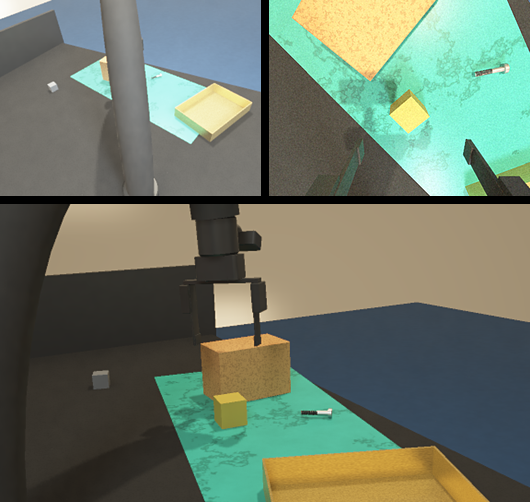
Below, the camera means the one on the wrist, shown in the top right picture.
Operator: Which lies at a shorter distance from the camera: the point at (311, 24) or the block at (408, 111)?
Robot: The point at (311, 24).
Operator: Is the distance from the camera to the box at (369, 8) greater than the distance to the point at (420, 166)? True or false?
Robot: False.
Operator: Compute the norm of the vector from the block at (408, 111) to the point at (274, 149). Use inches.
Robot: About 9.9 in.
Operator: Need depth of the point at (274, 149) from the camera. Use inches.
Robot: About 11.5 in.
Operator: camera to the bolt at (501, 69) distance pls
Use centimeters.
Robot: About 24.3 cm.
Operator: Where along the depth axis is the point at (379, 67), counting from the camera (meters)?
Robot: About 0.160 m.
